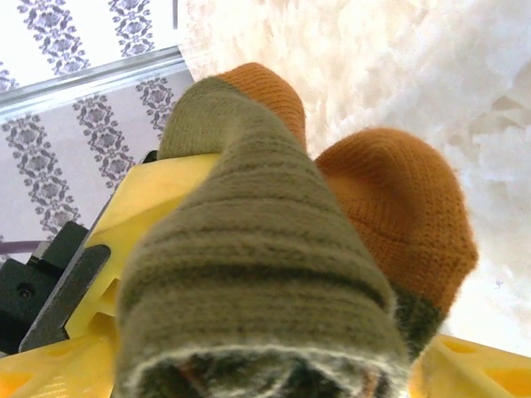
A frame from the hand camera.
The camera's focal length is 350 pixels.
<question>How far does the sock at (257, 304) lie from the point of view of this shot (cm)?</question>
<answer>4.6 cm from the camera.</answer>
<question>Please give the horizontal and the vertical move that line up the jaws with the sock at (257, 304). Use cm.</question>
<answer>Shift it 0.1 cm to the left and 4.2 cm up.</answer>
